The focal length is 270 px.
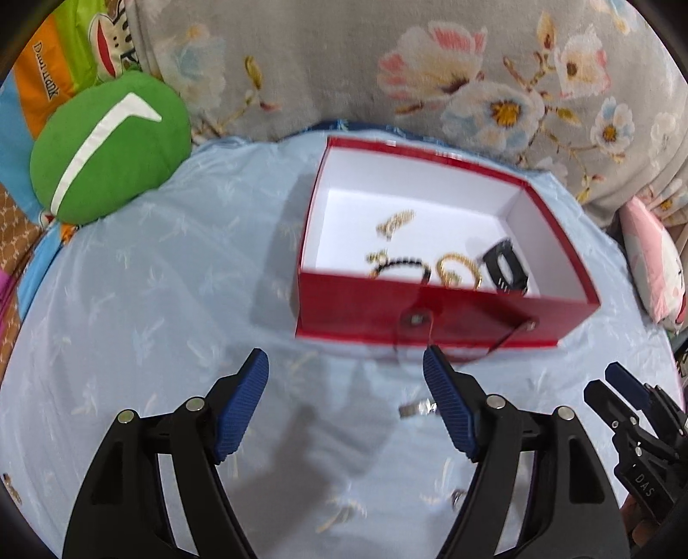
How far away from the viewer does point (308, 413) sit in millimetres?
196

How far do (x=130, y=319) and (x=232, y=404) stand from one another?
248 mm

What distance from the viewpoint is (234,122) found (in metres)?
0.43

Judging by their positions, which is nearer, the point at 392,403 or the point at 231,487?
the point at 231,487

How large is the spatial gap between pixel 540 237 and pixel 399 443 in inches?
13.45

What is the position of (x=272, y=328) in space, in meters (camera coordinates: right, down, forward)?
(-0.067, 0.047, 0.242)

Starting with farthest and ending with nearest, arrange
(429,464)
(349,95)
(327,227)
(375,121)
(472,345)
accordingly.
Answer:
(375,121) > (349,95) > (327,227) > (472,345) > (429,464)

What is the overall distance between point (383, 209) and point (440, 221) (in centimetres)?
8.9

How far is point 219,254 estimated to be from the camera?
11.53 inches

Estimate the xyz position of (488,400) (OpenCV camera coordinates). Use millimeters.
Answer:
(48, 40, 72)

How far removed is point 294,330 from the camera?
0.24 meters

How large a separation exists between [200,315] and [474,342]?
283 millimetres

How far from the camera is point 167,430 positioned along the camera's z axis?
0.06 meters

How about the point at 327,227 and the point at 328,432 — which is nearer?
the point at 328,432

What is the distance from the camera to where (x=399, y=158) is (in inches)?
13.51

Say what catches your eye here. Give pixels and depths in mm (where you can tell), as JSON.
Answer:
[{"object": "pale blue sheet", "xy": [129, 301], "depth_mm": 236}, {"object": "dark beaded bracelet", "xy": [402, 269]}, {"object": "open red box", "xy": [430, 318]}, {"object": "round green cushion", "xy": [108, 146]}]

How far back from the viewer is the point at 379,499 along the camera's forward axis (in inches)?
6.02

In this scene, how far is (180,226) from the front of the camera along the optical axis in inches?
12.48
